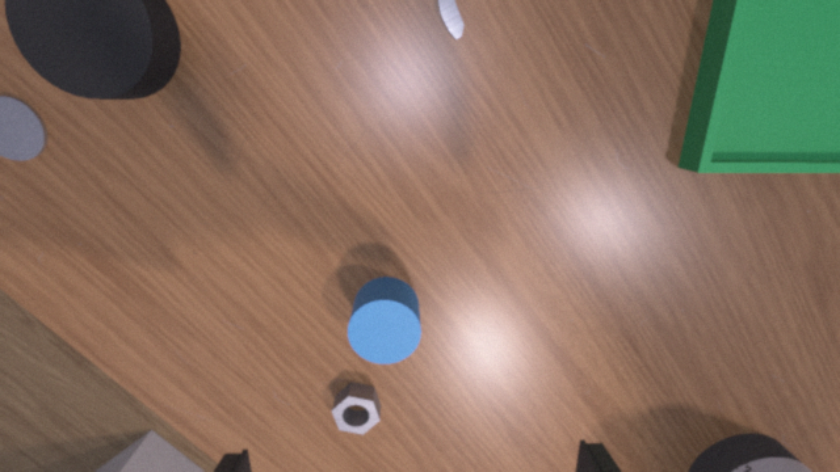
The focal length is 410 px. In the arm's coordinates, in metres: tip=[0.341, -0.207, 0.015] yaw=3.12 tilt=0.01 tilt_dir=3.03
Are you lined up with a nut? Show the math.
Nut: pixel (352, 416)
Where the gripper would land: (411, 327)
Offset right in the picture ≈ -0.029 m
Offset up in the picture ≈ -0.058 m
Picture right, in the arm's axes = (cos(yaw), sin(yaw)) = (cos(3.12), sin(3.12)) = (-1.000, 0.022)
Picture up, in the arm's axes = (-sin(yaw), cos(yaw)) = (-0.022, -1.000)
Move = offset right * picture right + offset up * picture up = -0.029 * (-1.000, 0.022) + (-0.058) * (-0.022, -1.000) = (0.030, 0.057) m
Target = tip + move = (0.341, -0.207) + (0.030, 0.057) = (0.371, -0.150) m
Distance to move = sqrt(0.030^2 + 0.057^2) = 0.064 m
Lined up (within 0.02 m)? 0.064 >= 0.02, so no
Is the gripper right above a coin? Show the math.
Coin: pixel (20, 130)
Where the gripper would land: (411, 327)
Offset right in the picture ≈ -0.140 m
Offset up in the picture ≈ 0.075 m
Picture right, in the arm's axes = (cos(yaw), sin(yaw)) = (cos(3.12), sin(3.12)) = (-1.000, 0.022)
Picture up, in the arm's axes = (-sin(yaw), cos(yaw)) = (-0.022, -1.000)
Move = offset right * picture right + offset up * picture up = -0.140 * (-1.000, 0.022) + 0.075 * (-0.022, -1.000) = (0.138, -0.078) m
Target = tip + move = (0.341, -0.207) + (0.138, -0.078) = (0.479, -0.285) m
Distance to move = sqrt(0.138^2 + (-0.078)^2) = 0.159 m
Lined up (within 0.02 m)? 0.159 >= 0.02, so no
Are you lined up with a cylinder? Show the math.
Cylinder: pixel (385, 321)
Where the gripper would land: (411, 327)
Offset right in the picture ≈ -0.010 m
Offset up in the picture ≈ 0.003 m
Picture right, in the arm's axes = (cos(yaw), sin(yaw)) = (cos(3.12), sin(3.12)) = (-1.000, 0.022)
Picture up, in the arm's axes = (-sin(yaw), cos(yaw)) = (-0.022, -1.000)
Move = offset right * picture right + offset up * picture up = -0.010 * (-1.000, 0.022) + 0.003 * (-0.022, -1.000) = (0.010, -0.003) m
Target = tip + move = (0.341, -0.207) + (0.010, -0.003) = (0.351, -0.210) m
Distance to move = sqrt(0.010^2 + (-0.003)^2) = 0.010 m
Lined up (within 0.02 m)? 0.010 < 0.02, so yes
